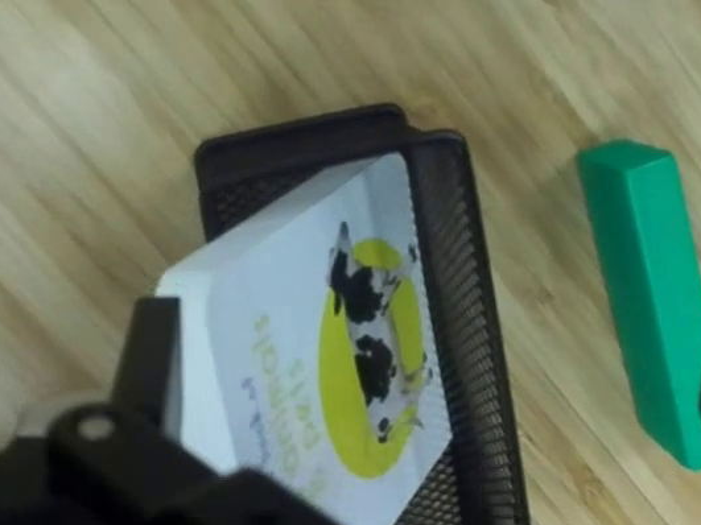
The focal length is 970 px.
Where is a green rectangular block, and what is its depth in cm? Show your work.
Pixel: (631, 180)
Edge pixels: (622, 140), (693, 468)
Apparent span = √((693 - 622)² + (468 - 140)²) = 336 px
True span ≈ 9.3 cm
Distance from the camera = focal length × true span / apparent span = 970 × 9.3 / 336 = 26.8 cm
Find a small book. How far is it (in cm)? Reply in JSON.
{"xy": [308, 404], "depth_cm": 21.0}
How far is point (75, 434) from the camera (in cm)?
11.2
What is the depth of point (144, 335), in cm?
14.0
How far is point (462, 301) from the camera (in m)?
0.263
